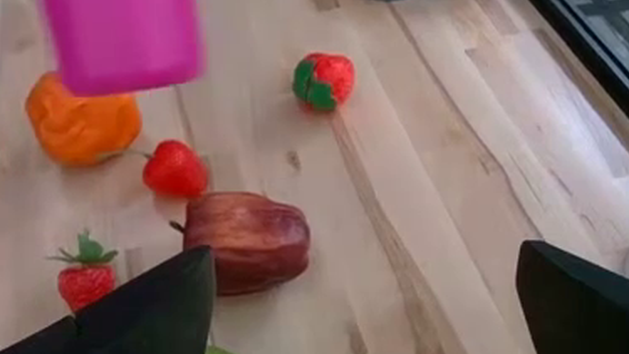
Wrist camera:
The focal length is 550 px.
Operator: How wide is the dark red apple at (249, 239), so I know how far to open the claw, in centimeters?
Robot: 7.1
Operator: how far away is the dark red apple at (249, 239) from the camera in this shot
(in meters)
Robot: 0.306
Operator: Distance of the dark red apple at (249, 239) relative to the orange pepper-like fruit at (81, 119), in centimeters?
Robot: 14.8
